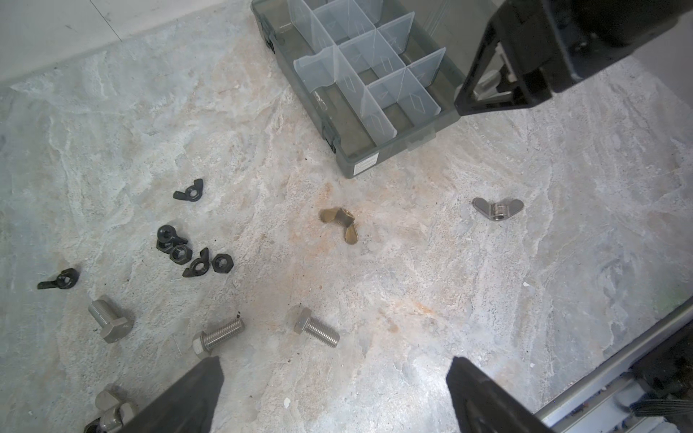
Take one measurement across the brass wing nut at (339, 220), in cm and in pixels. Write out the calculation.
True size ≈ 5.0 cm
Endpoints: (326, 209), (357, 235)
Size in pixels = √((357 − 326)² + (235 − 209)²) = 40 px
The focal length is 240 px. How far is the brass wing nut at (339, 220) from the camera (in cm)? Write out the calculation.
Distance from the camera = focal length × true size ÷ size in pixels = 240 × 5.0 ÷ 40 = 30.0 cm
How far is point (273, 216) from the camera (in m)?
0.312
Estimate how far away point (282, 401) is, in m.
0.255
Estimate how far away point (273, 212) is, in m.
0.313
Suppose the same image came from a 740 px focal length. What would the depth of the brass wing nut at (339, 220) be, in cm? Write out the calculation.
Distance from the camera = focal length × true size ÷ size in pixels = 740 × 5.0 ÷ 40 = 92.5 cm
